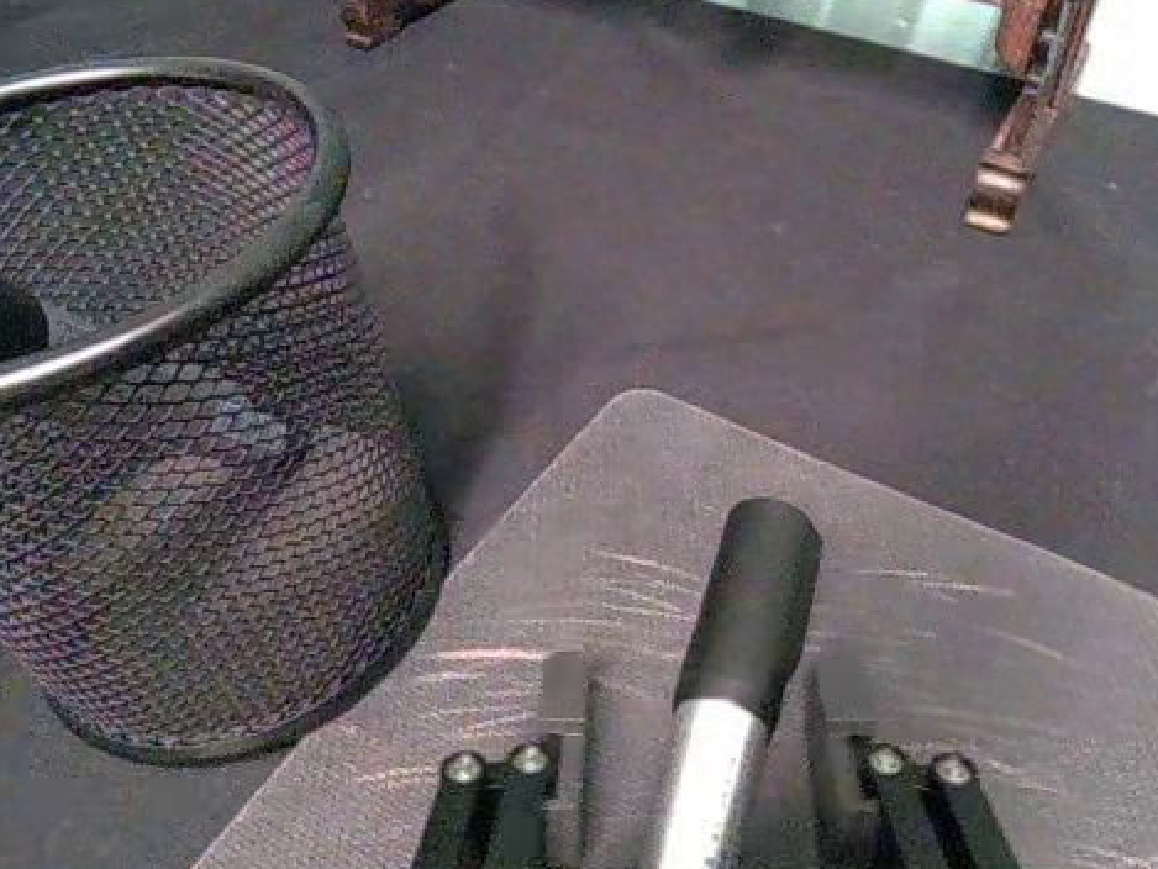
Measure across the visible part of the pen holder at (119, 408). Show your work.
True size ≈ 12.6 cm
Edges: (109, 64), (186, 763)
Size in the image = √((186 - 109)² + (763 - 64)²) = 703 px
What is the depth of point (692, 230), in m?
0.296
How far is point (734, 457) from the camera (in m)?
0.229
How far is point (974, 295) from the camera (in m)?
0.273
